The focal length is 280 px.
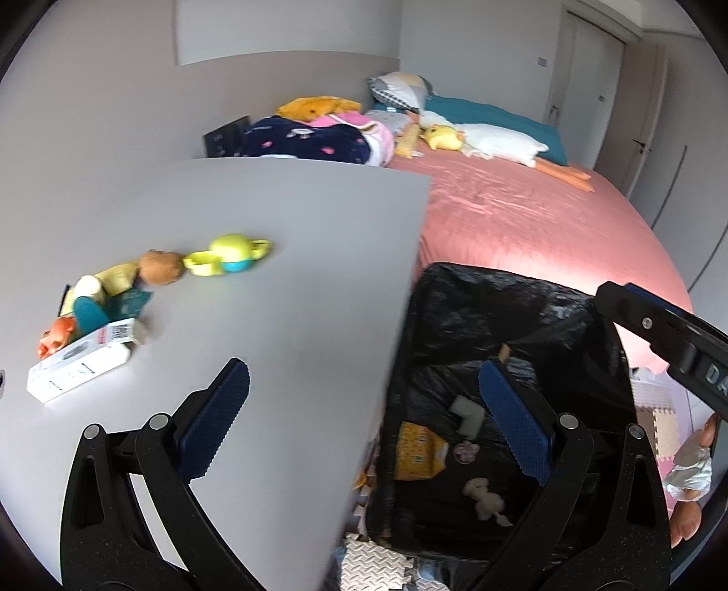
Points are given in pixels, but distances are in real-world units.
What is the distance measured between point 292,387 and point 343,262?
0.408ft

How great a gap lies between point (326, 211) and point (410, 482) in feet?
1.30

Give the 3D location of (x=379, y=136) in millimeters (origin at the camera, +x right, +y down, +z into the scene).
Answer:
(46, -512, 840)

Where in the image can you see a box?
[82,363]

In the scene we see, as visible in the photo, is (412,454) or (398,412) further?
(412,454)

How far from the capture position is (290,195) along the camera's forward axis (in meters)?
0.34

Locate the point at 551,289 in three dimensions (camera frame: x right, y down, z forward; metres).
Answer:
(0.278, 0.000, 0.355)

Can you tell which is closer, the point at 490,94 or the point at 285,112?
the point at 285,112

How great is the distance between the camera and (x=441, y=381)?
46.5cm

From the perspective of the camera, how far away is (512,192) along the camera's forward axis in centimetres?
101.7

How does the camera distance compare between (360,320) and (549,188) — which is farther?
(549,188)

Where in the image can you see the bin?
(509,299)

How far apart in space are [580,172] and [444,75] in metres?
1.74

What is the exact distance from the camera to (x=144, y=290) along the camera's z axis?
217 millimetres

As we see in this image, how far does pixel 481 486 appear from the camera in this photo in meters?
0.33

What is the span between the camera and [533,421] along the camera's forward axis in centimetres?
6.4

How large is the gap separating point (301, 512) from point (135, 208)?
48.7cm

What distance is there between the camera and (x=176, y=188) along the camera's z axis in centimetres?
37.0

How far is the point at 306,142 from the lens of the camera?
511mm
